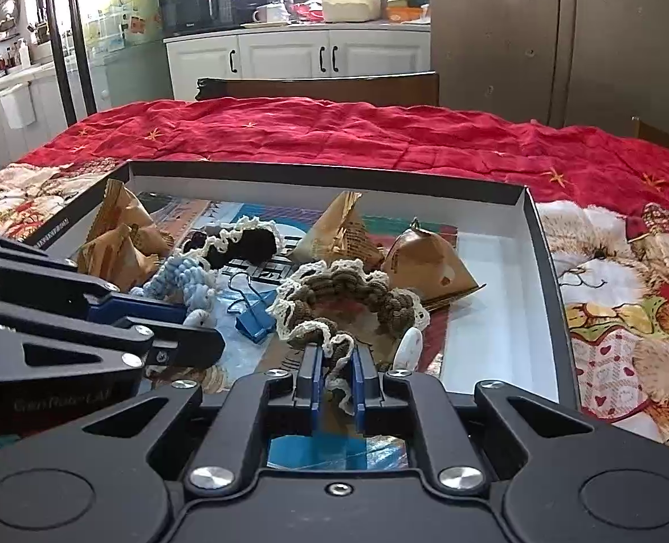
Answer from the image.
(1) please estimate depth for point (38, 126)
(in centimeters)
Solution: about 221.7 centimeters
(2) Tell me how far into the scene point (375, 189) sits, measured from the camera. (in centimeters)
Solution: about 28.7 centimeters
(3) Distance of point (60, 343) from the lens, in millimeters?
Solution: about 108 millimeters
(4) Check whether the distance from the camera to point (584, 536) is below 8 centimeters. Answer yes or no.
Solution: yes
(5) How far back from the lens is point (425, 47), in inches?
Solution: about 58.1 inches
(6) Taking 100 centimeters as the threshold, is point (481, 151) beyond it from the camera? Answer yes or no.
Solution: no
